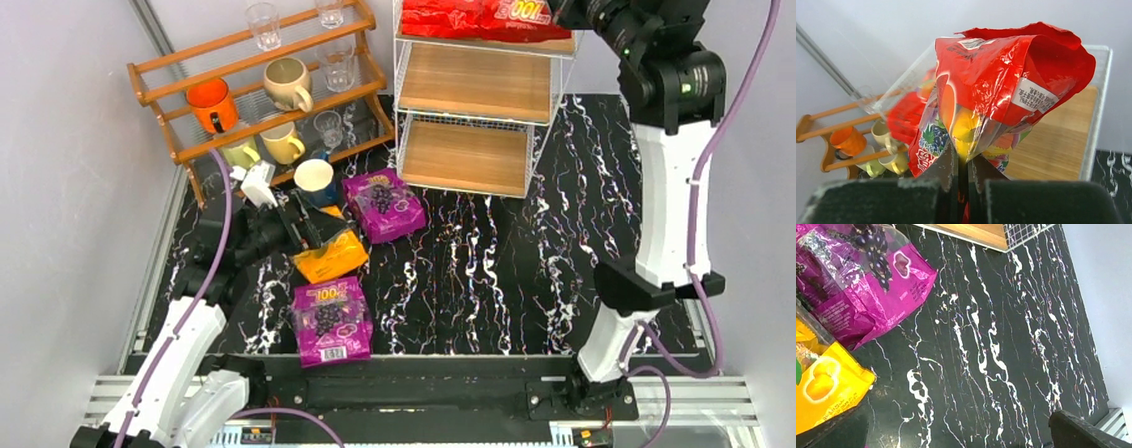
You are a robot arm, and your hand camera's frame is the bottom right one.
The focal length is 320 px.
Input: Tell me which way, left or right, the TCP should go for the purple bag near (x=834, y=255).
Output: left
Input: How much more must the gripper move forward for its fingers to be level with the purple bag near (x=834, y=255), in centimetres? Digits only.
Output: 16.1
